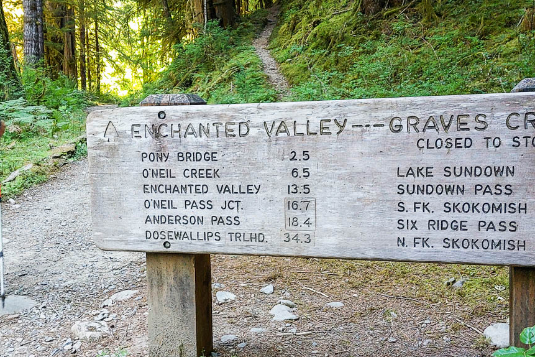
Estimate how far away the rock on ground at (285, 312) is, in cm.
363.9
